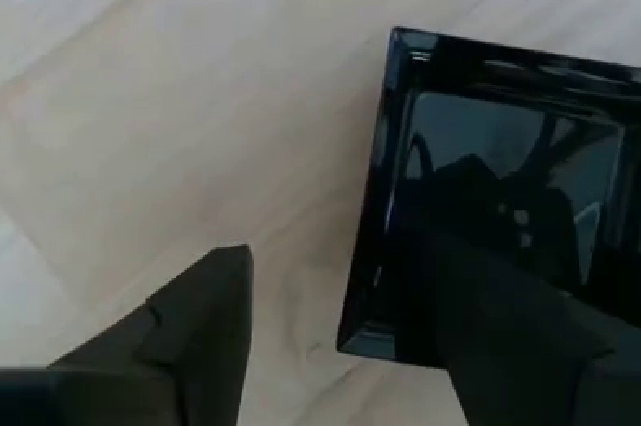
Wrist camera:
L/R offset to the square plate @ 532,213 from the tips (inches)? Approximately 1.5 in to the right.
